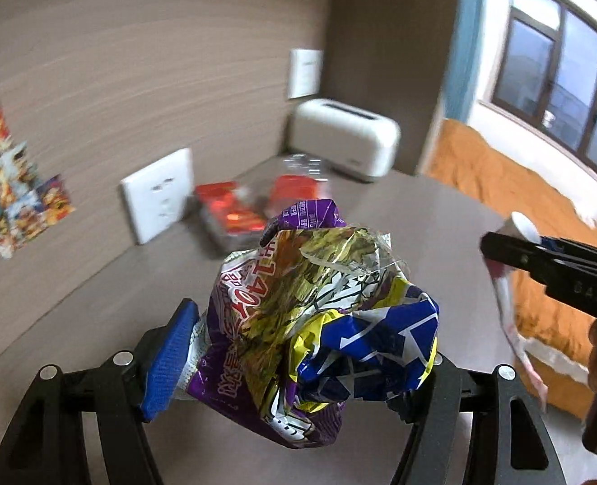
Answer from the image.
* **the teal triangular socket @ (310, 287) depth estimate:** Not in the image.
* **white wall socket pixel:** (159, 202)
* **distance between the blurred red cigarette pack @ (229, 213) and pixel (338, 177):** 220 millimetres.
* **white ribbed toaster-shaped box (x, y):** (344, 139)
